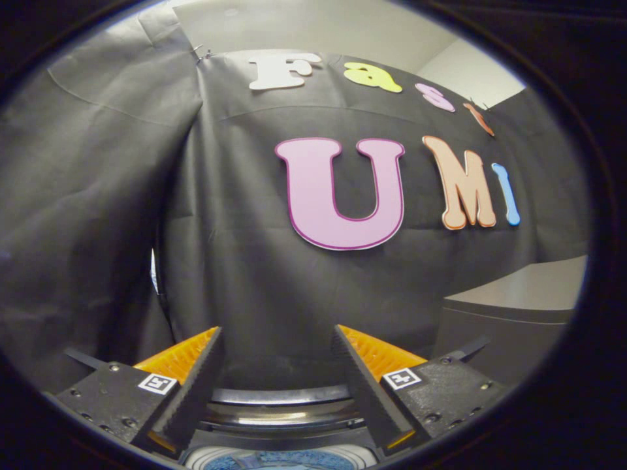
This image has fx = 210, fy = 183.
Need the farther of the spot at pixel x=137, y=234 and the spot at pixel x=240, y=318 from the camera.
The spot at pixel x=240, y=318 sits farther back.
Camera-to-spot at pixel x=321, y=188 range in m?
0.459 metres, roughly.
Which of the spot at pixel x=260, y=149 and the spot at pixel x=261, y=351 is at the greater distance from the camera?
The spot at pixel x=260, y=149, by depth.
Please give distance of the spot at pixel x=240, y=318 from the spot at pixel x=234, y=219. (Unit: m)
That's roughly 0.246 metres.
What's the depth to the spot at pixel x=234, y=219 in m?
About 0.435 metres from the camera.
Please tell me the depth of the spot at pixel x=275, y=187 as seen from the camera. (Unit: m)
It's roughly 0.458 metres from the lens.
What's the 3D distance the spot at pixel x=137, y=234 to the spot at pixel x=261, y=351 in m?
The distance is about 0.376 metres.
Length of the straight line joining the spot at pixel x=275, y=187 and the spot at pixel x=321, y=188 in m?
About 0.099 metres, straight-line.
